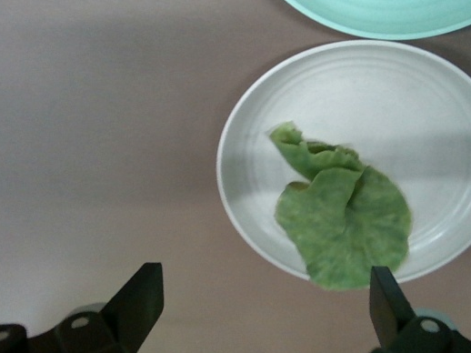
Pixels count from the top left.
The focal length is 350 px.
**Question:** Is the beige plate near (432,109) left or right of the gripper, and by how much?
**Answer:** 105 mm to the right

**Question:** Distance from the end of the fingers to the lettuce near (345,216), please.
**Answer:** 119 mm

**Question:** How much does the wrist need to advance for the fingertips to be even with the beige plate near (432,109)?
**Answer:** 76 mm

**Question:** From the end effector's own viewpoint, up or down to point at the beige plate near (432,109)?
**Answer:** up

